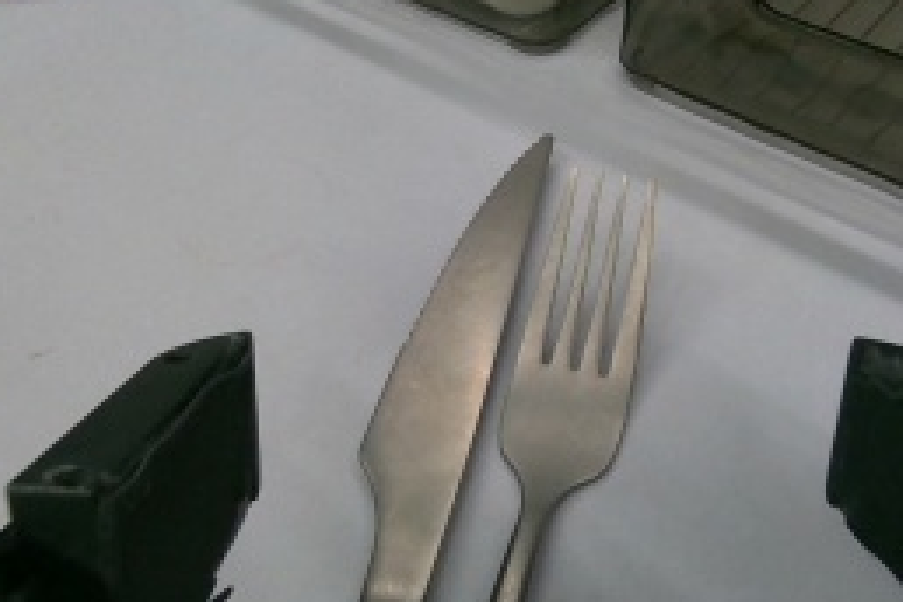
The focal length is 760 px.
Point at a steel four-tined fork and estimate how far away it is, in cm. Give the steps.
Position in the image: (575, 372)
Edge pixels: (502, 449), (601, 474)
Apparent size = sqrt((601 - 502)**2 + (474 - 449)**2) = 102 px
Real size ~ 1.9 cm
Distance = focal length * real size / apparent size = 760 * 1.9 / 102 = 14.2 cm
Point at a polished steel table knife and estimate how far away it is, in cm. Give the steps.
Position in the image: (425, 421)
Edge pixels: (374, 417), (471, 447)
Apparent size = sqrt((471 - 374)**2 + (447 - 417)**2) = 102 px
Real size ~ 2.0 cm
Distance = focal length * real size / apparent size = 760 * 2.0 / 102 = 14.9 cm
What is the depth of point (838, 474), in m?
0.095
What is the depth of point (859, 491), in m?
0.091
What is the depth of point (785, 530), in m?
0.132
